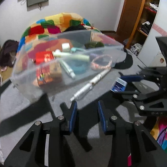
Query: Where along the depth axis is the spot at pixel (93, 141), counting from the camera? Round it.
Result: Approximately 10 cm.
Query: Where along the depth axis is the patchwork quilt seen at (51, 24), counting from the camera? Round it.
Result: Approximately 58 cm.
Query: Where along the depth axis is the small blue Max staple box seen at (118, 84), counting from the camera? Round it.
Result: Approximately 17 cm.
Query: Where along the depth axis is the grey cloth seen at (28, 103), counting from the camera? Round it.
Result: Approximately 14 cm.
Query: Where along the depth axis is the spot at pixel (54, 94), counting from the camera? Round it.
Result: Approximately 16 cm.
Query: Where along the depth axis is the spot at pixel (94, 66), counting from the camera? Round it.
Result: Approximately 18 cm.
